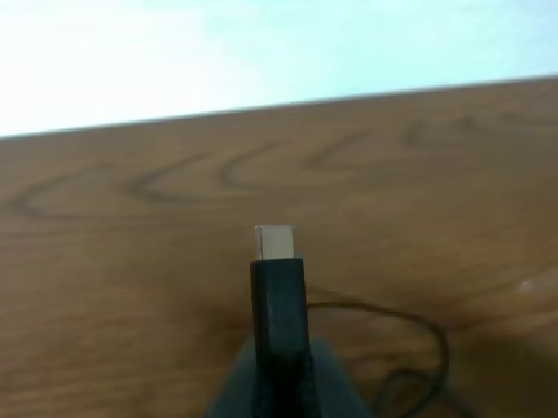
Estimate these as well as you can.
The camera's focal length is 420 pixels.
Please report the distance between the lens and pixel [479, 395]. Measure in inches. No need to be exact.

13

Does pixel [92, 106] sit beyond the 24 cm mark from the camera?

Yes

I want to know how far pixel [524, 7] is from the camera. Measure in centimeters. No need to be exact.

53

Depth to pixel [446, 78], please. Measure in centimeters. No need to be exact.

59

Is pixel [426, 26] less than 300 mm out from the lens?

No

